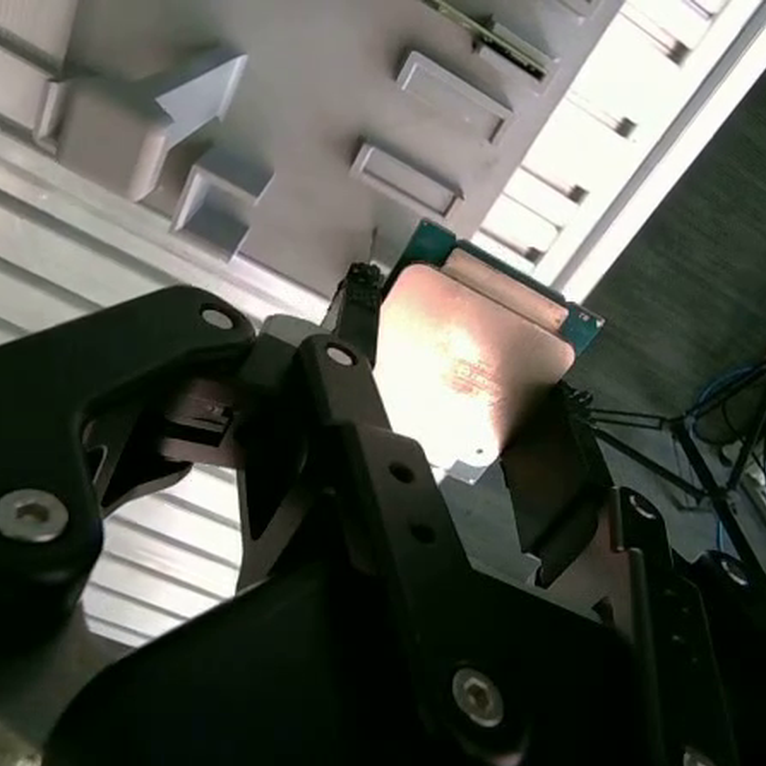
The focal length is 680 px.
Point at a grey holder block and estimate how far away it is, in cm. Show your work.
Position in the image: (473, 112)
Edges: (402, 67), (502, 130)
Apparent span = √((502 - 402)² + (130 - 67)²) = 118 px
Actual span ≈ 5.6 cm
Distance = focal length × actual span / apparent span = 680 × 5.6 / 118 = 32.3 cm
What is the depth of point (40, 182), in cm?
36.2
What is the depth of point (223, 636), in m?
0.064
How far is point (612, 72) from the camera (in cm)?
32.9
